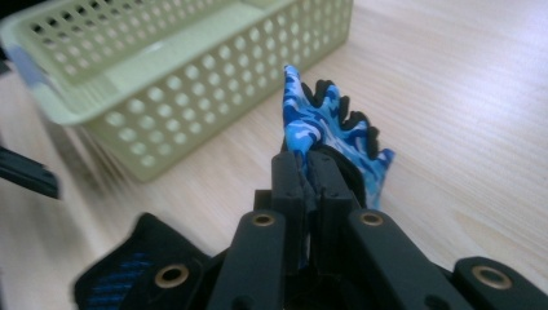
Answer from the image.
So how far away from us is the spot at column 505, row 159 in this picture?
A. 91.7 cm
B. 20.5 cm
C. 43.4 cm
B

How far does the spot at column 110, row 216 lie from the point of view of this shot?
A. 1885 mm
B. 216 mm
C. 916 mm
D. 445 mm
B

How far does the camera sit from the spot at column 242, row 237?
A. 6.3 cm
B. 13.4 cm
A

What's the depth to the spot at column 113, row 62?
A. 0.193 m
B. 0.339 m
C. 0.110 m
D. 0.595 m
B

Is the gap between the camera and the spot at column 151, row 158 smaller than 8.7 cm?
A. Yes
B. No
B

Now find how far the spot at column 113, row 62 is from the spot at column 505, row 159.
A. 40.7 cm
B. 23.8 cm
A

